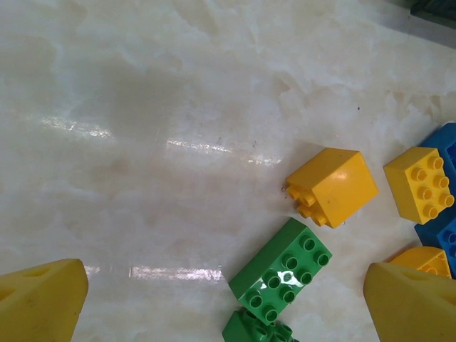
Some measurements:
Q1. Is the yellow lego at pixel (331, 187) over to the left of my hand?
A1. Nope.

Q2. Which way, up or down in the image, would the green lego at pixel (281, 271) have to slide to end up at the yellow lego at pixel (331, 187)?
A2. up

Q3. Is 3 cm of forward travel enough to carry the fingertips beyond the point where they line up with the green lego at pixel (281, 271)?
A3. Nope.

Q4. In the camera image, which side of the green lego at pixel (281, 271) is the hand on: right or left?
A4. left

